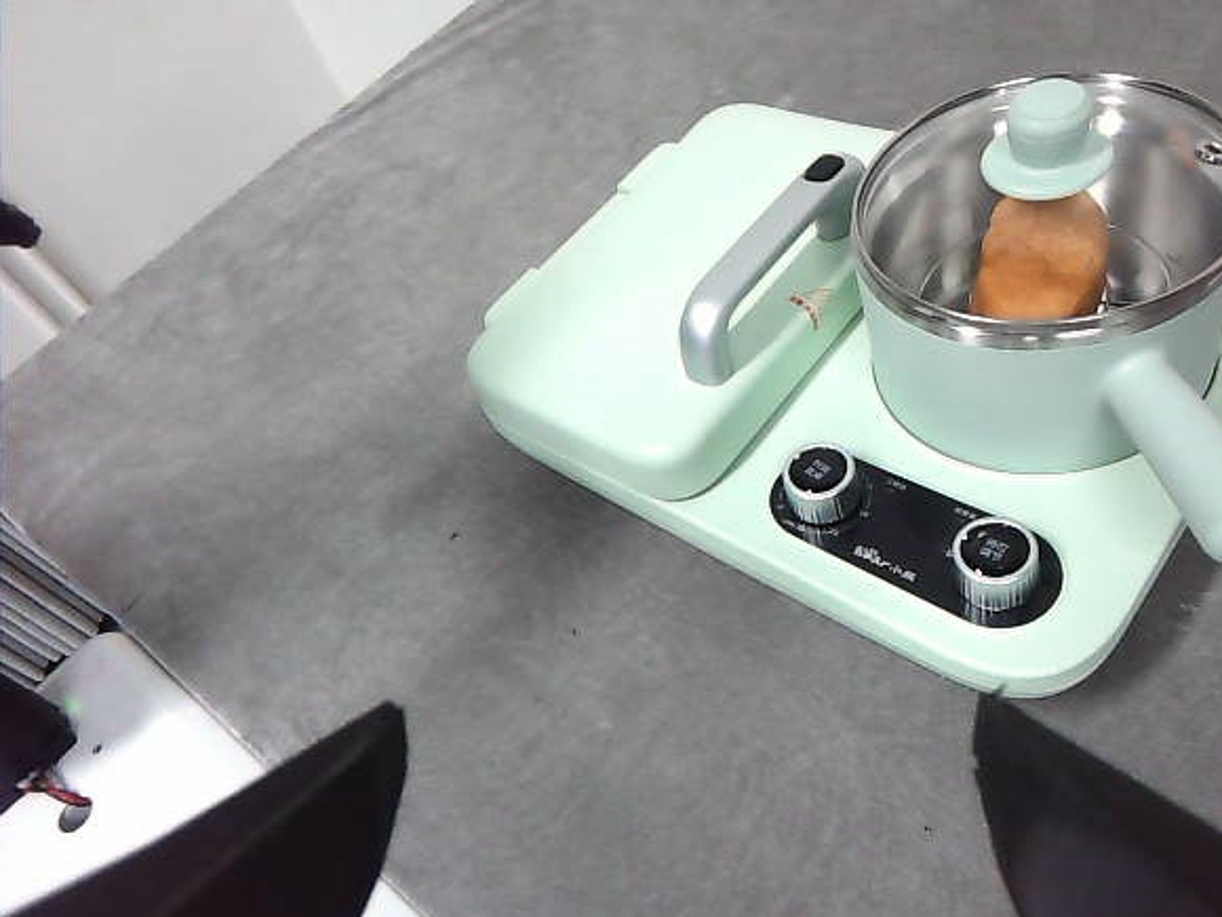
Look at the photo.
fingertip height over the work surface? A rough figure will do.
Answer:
30 cm
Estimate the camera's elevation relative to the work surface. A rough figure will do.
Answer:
41 cm
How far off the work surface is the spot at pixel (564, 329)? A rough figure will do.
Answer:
9 cm
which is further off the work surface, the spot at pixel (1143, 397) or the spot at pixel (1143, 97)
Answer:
the spot at pixel (1143, 97)
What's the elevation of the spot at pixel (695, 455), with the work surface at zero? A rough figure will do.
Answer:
8 cm
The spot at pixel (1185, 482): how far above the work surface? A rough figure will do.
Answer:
11 cm
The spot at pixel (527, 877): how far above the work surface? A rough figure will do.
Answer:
0 cm
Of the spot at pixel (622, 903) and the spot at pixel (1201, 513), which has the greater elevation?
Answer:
the spot at pixel (1201, 513)
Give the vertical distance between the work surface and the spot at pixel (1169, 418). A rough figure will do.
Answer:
12 cm
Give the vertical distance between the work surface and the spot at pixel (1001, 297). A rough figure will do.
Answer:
13 cm
